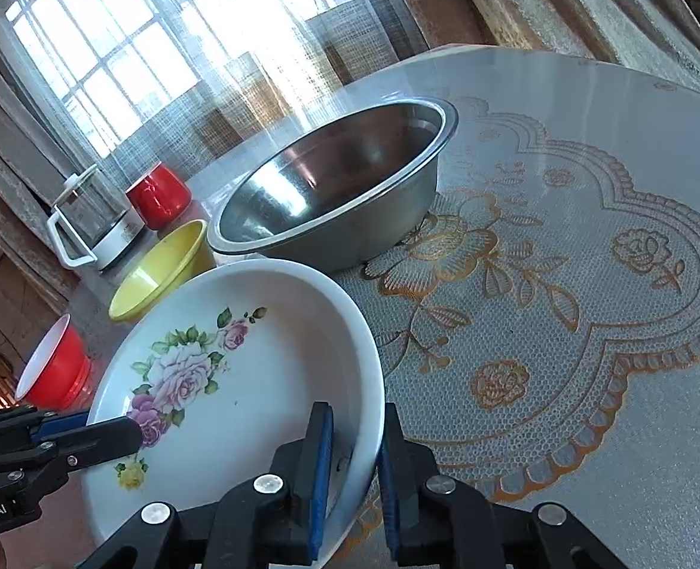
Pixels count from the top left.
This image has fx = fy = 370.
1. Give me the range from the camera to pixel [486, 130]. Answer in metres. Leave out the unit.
0.269
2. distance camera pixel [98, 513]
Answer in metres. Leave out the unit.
0.108
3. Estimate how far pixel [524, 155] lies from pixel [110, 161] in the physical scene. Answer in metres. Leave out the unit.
1.039
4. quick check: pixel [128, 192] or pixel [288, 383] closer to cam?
pixel [288, 383]
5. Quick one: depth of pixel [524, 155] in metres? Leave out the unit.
0.221
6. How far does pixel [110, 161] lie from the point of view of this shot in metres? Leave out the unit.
0.839
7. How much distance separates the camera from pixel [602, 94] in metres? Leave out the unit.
0.242
